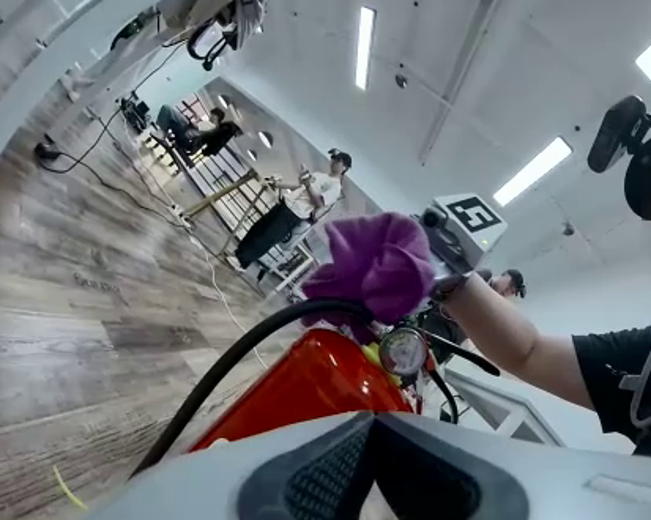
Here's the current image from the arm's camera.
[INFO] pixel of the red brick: not in the image
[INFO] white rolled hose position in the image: not visible
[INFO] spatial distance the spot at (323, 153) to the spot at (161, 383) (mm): 4334
